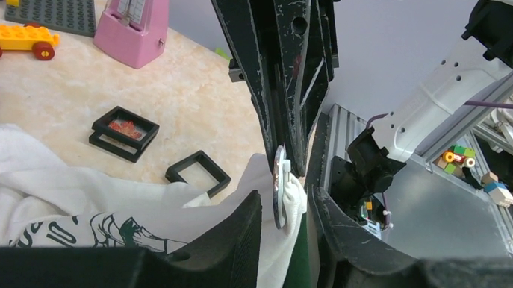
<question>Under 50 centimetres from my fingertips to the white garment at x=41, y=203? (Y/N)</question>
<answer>Y</answer>
